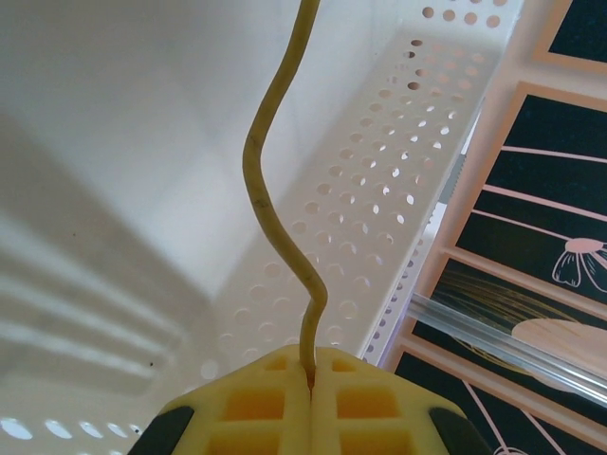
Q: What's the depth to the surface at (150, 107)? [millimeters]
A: The surface at (150, 107) sits about 115mm away.
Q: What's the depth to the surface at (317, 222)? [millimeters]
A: The surface at (317, 222) sits about 212mm away.
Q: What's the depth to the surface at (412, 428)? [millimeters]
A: The surface at (412, 428) sits about 59mm away.
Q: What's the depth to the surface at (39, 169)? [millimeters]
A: The surface at (39, 169) sits about 93mm away.
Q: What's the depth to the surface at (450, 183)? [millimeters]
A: The surface at (450, 183) sits about 342mm away.
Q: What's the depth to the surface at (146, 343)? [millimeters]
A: The surface at (146, 343) sits about 160mm away.
